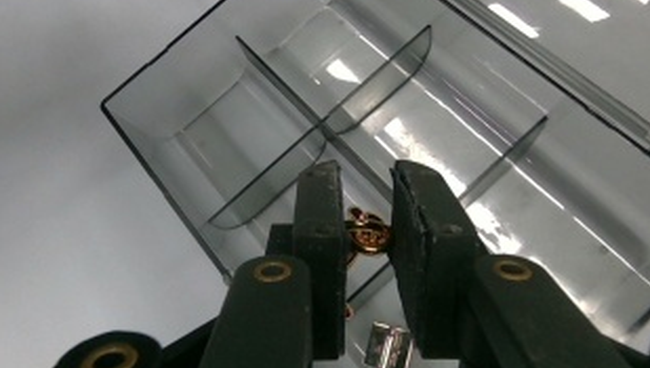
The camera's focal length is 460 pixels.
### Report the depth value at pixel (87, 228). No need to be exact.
22 cm

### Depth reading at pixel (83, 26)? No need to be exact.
26 cm

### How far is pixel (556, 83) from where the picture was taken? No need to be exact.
15 cm

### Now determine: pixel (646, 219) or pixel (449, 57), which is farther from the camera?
pixel (449, 57)

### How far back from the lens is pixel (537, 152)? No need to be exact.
18 cm

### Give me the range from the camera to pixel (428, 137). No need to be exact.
19 cm

